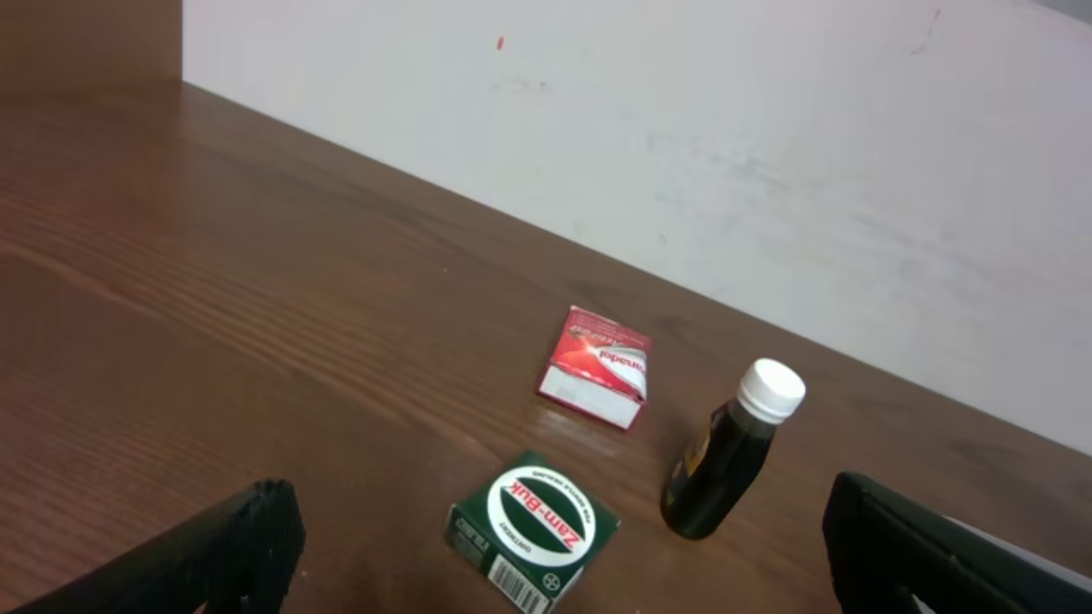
the white cap at (772, 386) width (real) - 29 mm.
